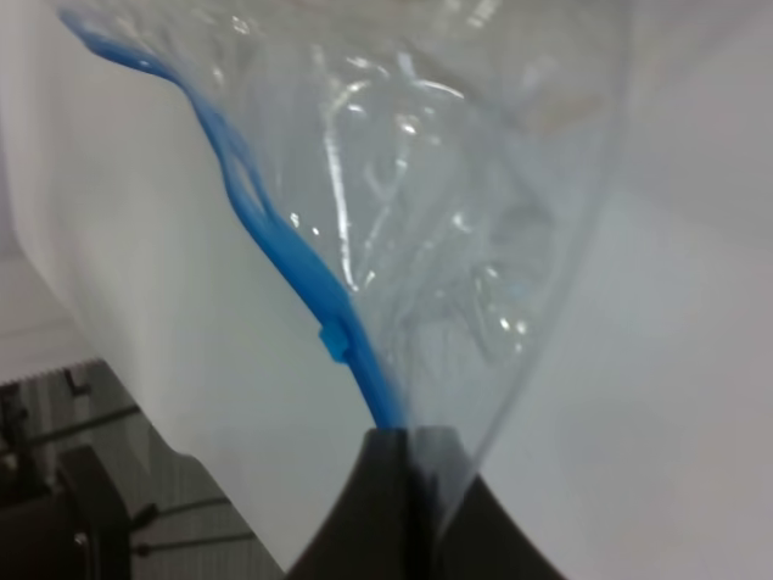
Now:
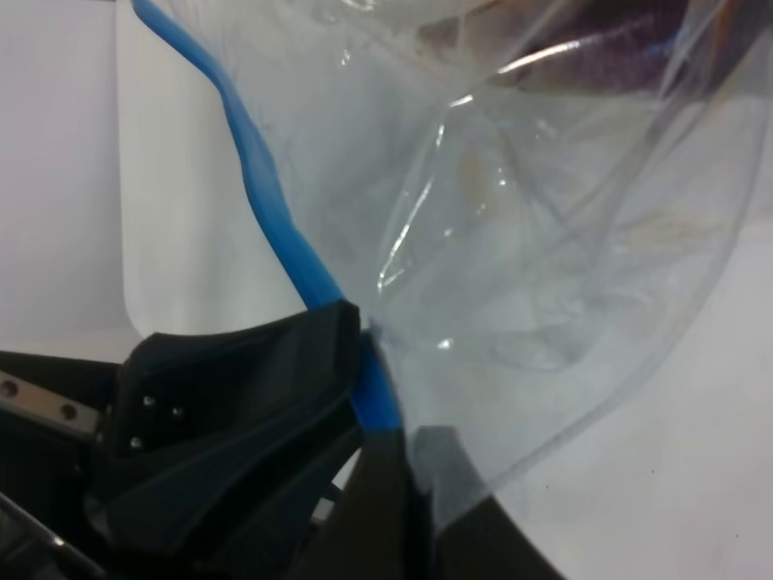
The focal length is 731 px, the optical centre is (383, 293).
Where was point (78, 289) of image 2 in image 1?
out of view
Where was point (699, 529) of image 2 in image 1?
[577, 452]
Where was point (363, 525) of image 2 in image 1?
on the gripper
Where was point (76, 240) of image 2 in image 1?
out of view
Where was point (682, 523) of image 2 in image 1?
[561, 446]
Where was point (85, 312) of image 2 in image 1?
out of view
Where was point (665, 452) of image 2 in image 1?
[544, 373]
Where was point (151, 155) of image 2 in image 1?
[26, 63]
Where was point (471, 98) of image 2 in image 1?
out of view
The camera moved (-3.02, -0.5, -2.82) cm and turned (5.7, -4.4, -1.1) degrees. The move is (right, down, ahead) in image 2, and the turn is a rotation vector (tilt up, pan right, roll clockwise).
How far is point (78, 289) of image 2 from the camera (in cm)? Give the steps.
Match in image 1: out of view, so can't triangulate
Depth ≈ 79.6 cm
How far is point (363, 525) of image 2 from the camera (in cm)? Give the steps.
Match in image 1: it moves with the camera, so can't triangulate
Depth ≈ 8.7 cm
